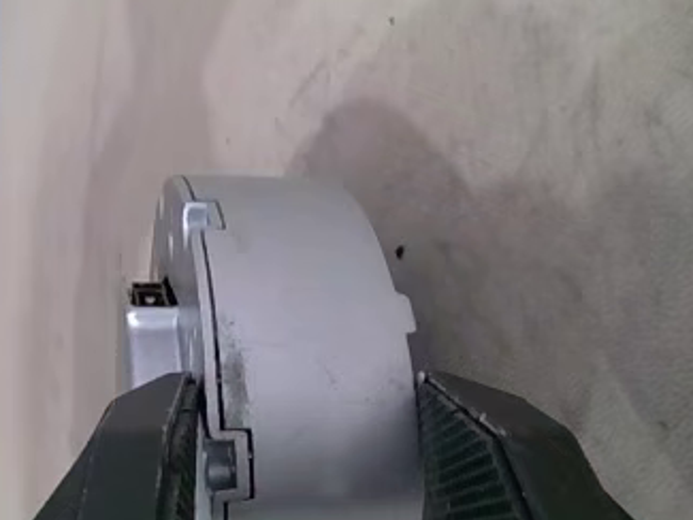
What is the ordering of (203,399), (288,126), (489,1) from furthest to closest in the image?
(288,126), (489,1), (203,399)

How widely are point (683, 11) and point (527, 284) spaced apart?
3.5cm

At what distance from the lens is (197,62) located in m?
0.217

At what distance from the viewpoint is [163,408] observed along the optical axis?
79 mm

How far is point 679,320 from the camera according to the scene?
3.60 inches

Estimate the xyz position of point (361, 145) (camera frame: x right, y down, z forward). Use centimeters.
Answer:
(0.2, -1.9, 14.7)

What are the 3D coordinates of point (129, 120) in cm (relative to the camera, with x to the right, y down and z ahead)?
(-7.0, -4.5, 27.0)

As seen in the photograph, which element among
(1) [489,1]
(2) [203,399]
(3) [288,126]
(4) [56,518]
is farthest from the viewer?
(3) [288,126]

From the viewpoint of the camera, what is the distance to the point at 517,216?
11.3 centimetres

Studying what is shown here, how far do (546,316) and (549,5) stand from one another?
0.038 metres

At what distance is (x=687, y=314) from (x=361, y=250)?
0.118ft

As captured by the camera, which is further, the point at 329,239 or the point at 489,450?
the point at 329,239

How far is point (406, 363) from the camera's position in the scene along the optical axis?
96mm

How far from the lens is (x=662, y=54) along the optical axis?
96 millimetres

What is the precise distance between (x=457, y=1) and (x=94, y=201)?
210 mm

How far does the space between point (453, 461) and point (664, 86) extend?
0.149 feet

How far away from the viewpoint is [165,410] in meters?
0.078

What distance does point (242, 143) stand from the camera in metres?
0.192

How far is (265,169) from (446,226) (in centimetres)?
6.6

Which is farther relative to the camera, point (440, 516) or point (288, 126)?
point (288, 126)

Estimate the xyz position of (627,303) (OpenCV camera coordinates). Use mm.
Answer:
(30, 5, 97)

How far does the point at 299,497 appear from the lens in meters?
0.091
